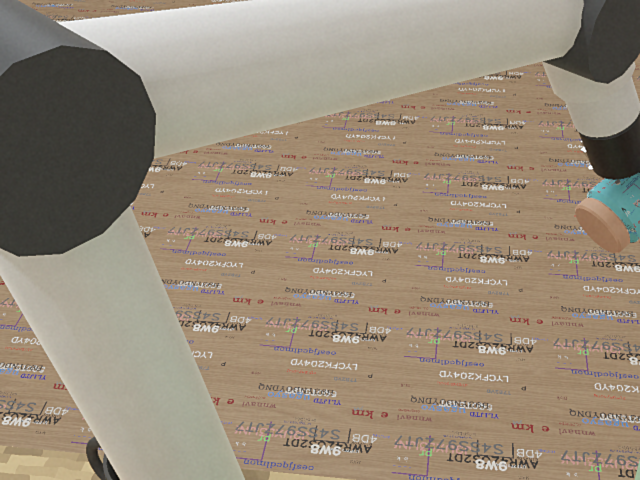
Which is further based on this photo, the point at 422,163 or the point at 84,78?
the point at 422,163

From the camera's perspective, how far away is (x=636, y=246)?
2520mm

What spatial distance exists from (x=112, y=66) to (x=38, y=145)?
43 mm

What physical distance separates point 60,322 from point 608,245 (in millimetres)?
598

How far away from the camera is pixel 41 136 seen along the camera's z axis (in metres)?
0.374

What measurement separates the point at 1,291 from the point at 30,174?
2.200 m

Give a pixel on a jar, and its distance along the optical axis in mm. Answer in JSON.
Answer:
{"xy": [612, 213], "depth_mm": 877}

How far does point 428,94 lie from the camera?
3223 millimetres

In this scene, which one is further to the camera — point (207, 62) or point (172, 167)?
point (172, 167)

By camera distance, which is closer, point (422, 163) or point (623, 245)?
point (623, 245)

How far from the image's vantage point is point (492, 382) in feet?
7.025

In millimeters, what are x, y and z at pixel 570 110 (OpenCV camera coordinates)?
(215, -111, 823)

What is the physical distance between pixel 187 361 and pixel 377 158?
241.5 centimetres

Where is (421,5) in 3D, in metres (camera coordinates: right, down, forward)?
(0.061, -0.141, 0.577)

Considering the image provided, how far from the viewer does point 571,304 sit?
2.344 metres

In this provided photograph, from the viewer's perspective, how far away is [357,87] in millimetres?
539

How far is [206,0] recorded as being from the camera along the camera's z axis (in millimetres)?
3927

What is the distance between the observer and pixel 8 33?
0.373 metres
